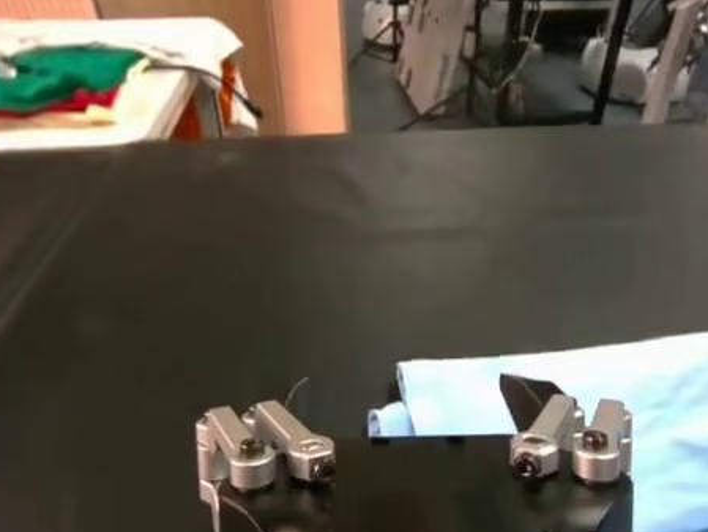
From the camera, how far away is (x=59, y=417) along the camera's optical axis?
0.30m

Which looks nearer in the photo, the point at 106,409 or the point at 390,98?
the point at 106,409

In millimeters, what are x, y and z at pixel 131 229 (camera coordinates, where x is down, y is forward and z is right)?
(-30, 439, -183)

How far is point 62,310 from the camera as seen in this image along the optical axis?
0.37 m

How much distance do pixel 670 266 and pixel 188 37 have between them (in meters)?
0.84

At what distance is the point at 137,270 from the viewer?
0.40 meters

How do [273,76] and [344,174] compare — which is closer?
[344,174]

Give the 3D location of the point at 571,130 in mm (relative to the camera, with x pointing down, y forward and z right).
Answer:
(-152, 565, 245)

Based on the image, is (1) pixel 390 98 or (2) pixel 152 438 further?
(1) pixel 390 98

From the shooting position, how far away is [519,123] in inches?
96.01

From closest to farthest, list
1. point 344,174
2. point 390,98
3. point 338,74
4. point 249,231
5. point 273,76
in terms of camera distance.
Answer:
point 249,231 → point 344,174 → point 338,74 → point 273,76 → point 390,98

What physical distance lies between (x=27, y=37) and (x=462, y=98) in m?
1.98

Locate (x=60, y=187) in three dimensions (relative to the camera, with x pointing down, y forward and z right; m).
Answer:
(-0.073, 0.498, -0.273)

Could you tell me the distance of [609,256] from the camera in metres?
0.39

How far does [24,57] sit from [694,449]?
799 mm

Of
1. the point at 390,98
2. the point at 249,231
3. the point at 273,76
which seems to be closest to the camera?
the point at 249,231

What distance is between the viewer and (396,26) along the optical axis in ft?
10.55

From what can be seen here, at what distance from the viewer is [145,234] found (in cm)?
43.4

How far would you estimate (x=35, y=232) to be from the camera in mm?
441

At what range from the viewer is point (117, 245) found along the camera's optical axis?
423 mm

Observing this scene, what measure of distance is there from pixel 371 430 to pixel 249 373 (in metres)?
0.08

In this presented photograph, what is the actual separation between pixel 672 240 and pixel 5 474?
469 mm

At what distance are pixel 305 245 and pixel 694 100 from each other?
320.6cm
